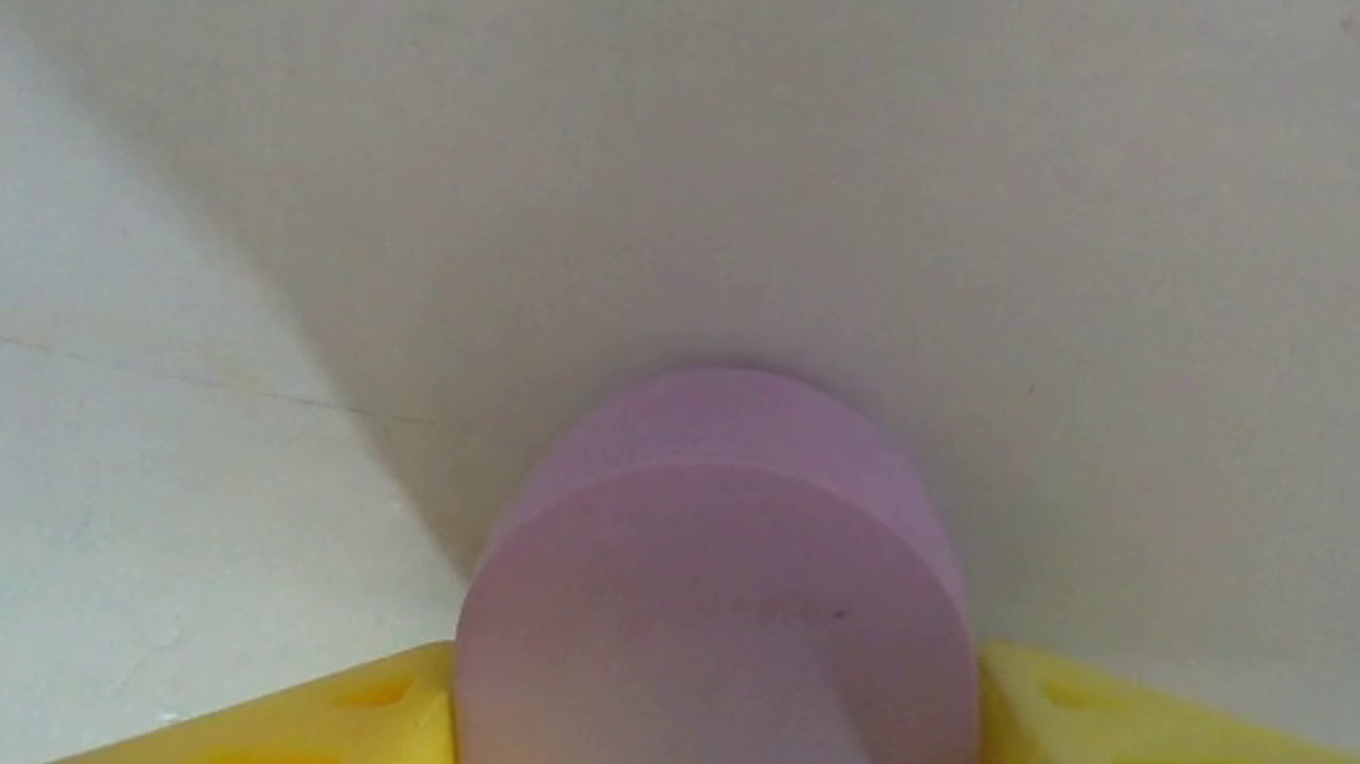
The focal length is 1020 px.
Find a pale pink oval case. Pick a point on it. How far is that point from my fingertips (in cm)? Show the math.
Where the fingertips would meet: pixel (727, 692), depth ≈ 9.4 cm
Pale pink oval case: pixel (713, 672), depth ≈ 7.5 cm
Ahead = object depth - fingertip depth = 7.5 - 9.4 = -1.9 cm
Right of the fingertips ≈ -0.1 cm
Down from the fingertips ≈ -0.8 cm
Straight-line distance = √(ahead² + right² + down²) = √((-1.9)² + (-0.1)² + (-0.8)²) = 2.1 cm
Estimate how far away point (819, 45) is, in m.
0.083
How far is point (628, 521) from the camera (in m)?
0.073
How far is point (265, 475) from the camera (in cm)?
10.0
